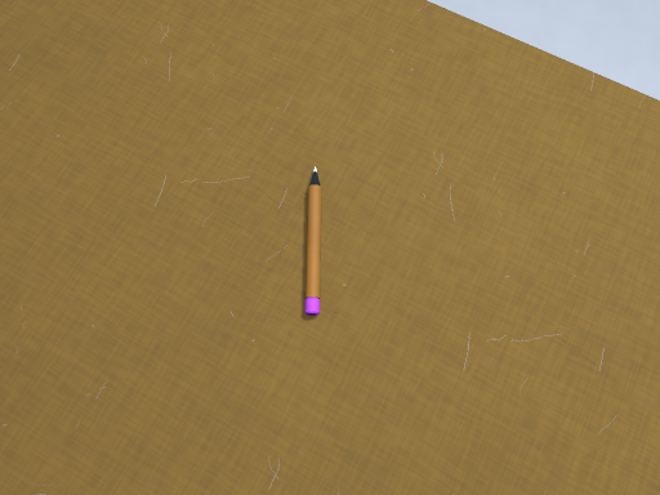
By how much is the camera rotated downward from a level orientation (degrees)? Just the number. 71
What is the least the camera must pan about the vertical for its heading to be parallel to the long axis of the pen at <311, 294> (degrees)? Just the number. 1
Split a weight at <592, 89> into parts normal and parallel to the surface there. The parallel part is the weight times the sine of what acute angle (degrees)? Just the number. 0
